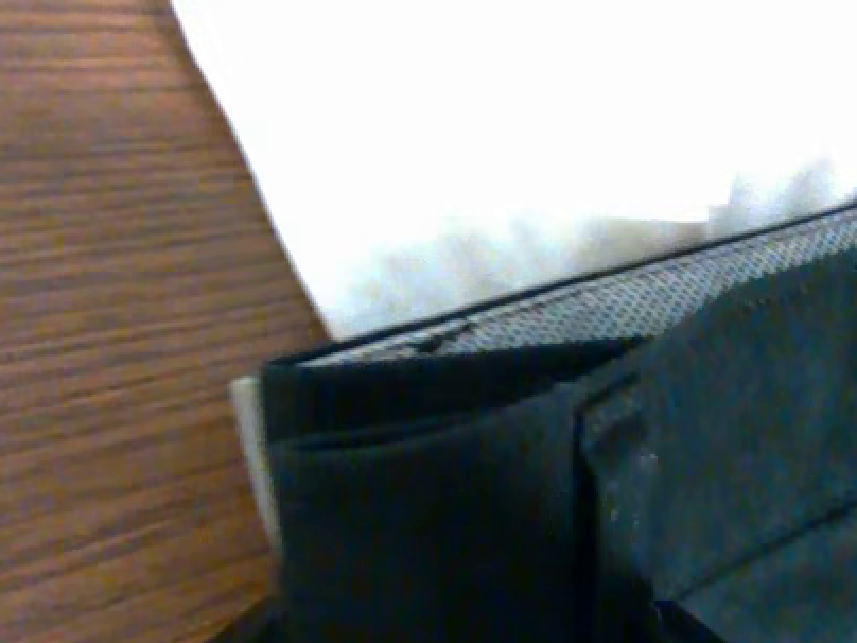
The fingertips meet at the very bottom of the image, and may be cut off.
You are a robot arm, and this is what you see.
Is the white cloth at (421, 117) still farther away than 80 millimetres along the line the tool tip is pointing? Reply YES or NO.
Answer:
NO.
